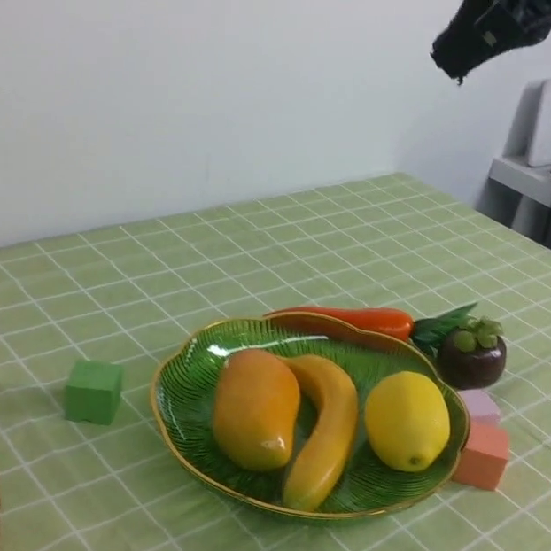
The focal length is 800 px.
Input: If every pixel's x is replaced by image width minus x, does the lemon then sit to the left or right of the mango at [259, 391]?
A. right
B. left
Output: B. left
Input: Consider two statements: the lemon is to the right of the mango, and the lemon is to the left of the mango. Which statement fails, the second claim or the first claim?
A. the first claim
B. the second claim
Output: B. the second claim
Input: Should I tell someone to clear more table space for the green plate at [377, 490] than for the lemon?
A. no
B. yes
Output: B. yes
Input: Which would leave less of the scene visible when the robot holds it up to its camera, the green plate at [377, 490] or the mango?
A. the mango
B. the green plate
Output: B. the green plate
